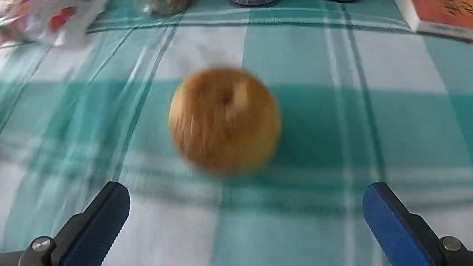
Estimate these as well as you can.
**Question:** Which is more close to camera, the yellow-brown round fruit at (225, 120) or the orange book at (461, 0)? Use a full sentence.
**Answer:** Weighing the yellow-brown round fruit at (225, 120) against the orange book at (461, 0) for camera distance, the nearer is the yellow-brown round fruit.

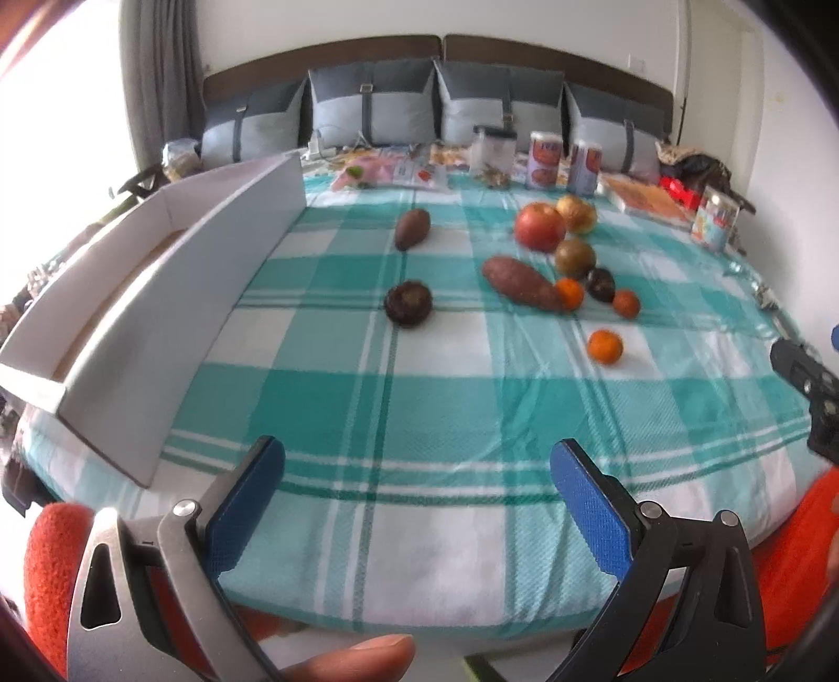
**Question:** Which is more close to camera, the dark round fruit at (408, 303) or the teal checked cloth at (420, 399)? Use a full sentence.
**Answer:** Weighing the dark round fruit at (408, 303) against the teal checked cloth at (420, 399) for camera distance, the nearer is the teal checked cloth.

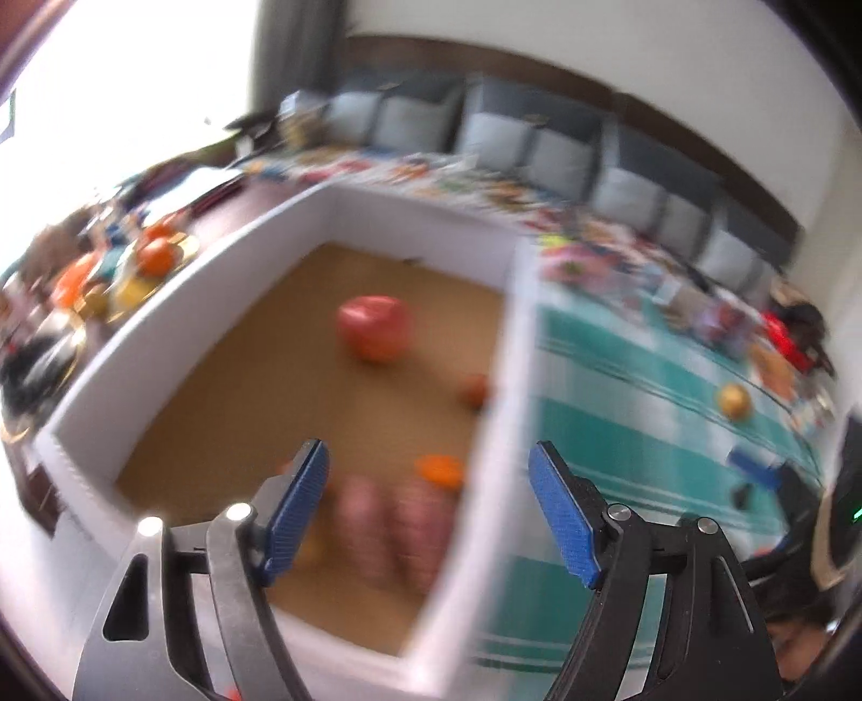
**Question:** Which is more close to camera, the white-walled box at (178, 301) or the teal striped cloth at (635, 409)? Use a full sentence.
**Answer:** Weighing the white-walled box at (178, 301) against the teal striped cloth at (635, 409) for camera distance, the nearer is the white-walled box.

